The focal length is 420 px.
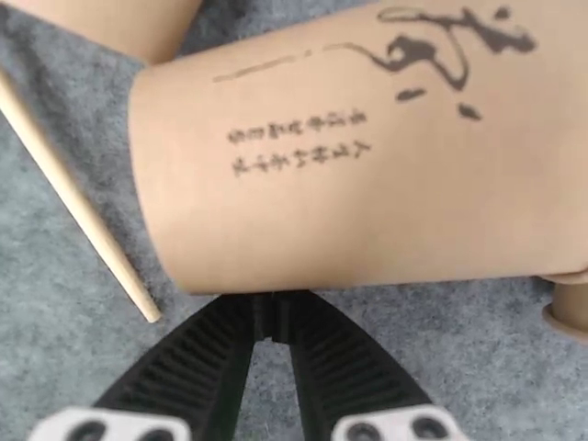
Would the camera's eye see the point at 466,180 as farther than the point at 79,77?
No

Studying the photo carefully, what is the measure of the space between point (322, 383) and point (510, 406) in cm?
10.2

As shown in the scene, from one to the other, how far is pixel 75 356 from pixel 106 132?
0.069 m

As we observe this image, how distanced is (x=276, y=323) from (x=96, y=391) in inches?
2.50

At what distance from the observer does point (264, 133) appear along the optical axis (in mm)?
76

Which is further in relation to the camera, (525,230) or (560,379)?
(560,379)

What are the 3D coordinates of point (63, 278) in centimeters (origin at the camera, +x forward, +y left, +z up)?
(12.5, 6.7, -1.9)

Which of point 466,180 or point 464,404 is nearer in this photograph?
point 466,180

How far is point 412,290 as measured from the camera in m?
0.139

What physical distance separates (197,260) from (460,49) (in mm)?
62

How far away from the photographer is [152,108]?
0.267 ft

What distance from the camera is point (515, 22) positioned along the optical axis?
6.9 cm

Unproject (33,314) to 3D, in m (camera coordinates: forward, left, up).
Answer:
(0.126, 0.077, -0.030)

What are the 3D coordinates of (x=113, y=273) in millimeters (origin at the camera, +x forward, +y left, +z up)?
(123, 52, -17)

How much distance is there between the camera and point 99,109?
120 mm

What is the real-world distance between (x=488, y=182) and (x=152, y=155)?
6.1 centimetres

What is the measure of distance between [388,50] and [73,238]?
0.334 feet

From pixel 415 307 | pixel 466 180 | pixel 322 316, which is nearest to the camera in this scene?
pixel 466 180

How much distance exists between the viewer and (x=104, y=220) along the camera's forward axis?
0.124m

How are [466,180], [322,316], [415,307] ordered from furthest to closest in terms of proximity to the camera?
[415,307] > [322,316] > [466,180]

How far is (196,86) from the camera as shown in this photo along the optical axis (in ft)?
0.265

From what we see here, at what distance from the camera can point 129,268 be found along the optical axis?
124mm

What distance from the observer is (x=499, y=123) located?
70mm
